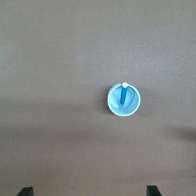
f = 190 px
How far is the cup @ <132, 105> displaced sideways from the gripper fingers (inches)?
Right 4.1 in.
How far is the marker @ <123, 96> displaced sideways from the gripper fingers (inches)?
Right 2.9 in.
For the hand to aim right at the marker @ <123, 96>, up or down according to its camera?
Up.
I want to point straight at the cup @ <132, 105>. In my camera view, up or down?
Up.
